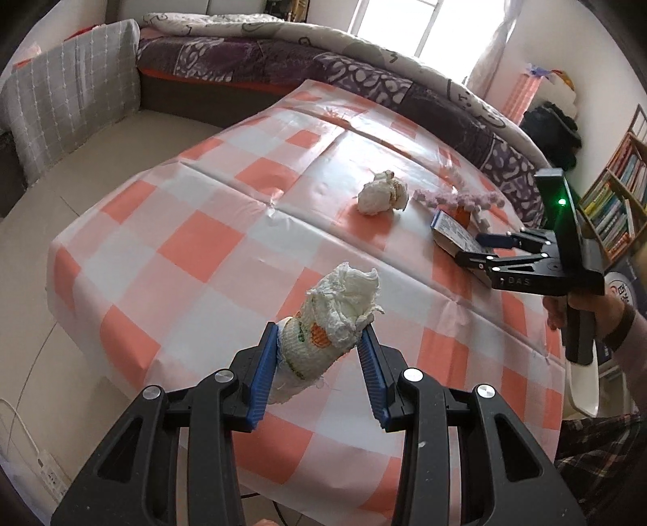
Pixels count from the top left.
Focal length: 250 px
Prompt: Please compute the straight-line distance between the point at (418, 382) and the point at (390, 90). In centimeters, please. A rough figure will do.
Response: ~67 cm

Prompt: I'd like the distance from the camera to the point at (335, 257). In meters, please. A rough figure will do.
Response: ~0.21 m

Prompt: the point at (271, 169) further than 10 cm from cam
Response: yes

